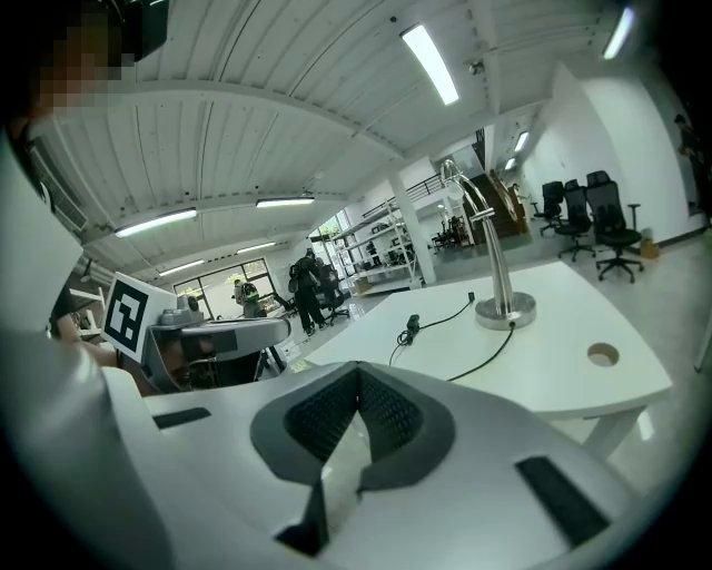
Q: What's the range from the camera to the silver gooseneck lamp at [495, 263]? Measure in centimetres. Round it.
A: About 32 cm from the camera.
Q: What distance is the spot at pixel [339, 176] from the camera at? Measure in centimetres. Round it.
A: Maybe 316 cm.
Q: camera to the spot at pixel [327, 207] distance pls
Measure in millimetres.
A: Maybe 4508 mm.
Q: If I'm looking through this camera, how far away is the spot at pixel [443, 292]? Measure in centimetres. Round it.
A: Looks like 65 cm.
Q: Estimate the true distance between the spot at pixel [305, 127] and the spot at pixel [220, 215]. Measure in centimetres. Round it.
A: Looks like 235 cm.
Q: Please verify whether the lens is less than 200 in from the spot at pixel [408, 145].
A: Yes.
